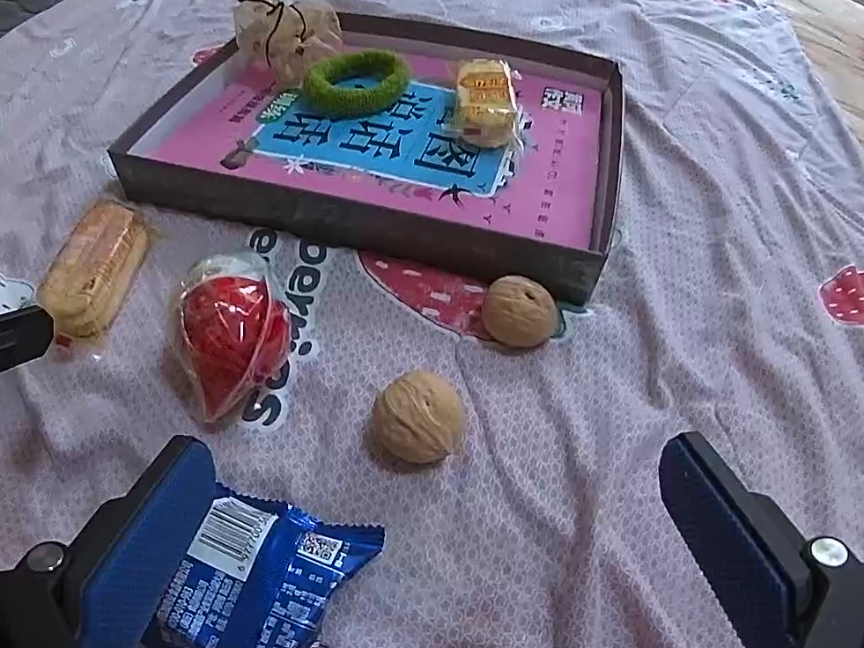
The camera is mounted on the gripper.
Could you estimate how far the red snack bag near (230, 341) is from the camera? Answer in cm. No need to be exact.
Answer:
The camera is 19 centimeters from the red snack bag near (230, 341).
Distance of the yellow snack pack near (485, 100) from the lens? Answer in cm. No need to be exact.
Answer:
The camera is 34 centimeters from the yellow snack pack near (485, 100).
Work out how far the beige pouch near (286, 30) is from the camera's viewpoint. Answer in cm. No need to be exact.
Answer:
Its depth is about 36 centimeters.
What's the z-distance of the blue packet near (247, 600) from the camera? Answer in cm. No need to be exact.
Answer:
Its depth is about 14 centimeters.
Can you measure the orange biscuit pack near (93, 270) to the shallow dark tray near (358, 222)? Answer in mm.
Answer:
Around 137 millimeters.
